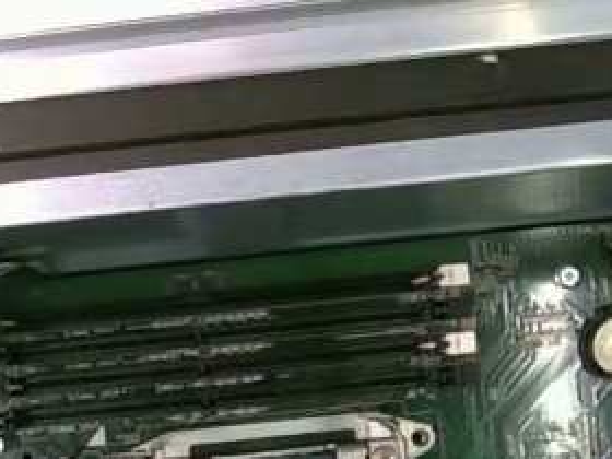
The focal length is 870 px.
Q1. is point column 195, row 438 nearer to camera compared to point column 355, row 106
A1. No.

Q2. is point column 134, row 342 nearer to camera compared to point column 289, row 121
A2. No.

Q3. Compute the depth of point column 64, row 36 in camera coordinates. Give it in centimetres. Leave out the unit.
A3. 31.1

